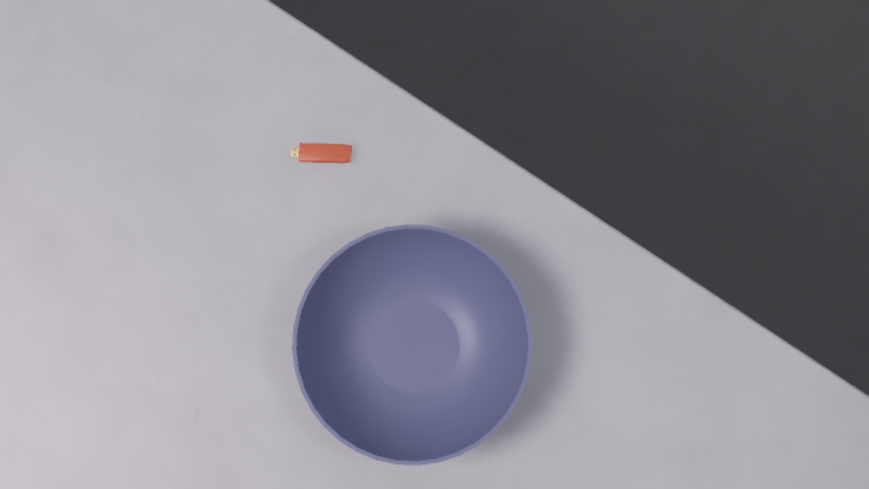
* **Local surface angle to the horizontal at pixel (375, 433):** 55 deg
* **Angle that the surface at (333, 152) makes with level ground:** 0 deg
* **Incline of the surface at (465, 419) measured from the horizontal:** 50 deg
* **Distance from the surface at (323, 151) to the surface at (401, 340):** 0.158 metres
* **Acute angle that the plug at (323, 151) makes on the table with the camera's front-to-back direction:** 89 deg
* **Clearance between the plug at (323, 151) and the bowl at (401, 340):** 0.079 metres
